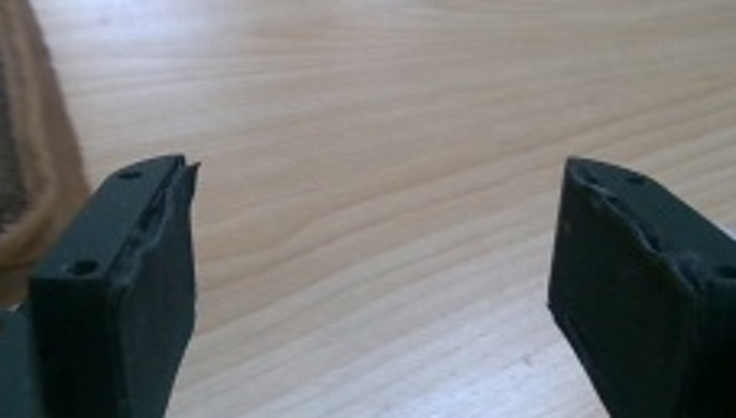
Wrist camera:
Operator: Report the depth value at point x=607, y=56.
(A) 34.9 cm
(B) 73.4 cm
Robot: (A) 34.9 cm
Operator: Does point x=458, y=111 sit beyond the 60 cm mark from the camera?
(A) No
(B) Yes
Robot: (A) No
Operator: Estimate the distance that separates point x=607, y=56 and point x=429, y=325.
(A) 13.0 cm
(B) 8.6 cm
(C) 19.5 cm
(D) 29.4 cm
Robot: (C) 19.5 cm
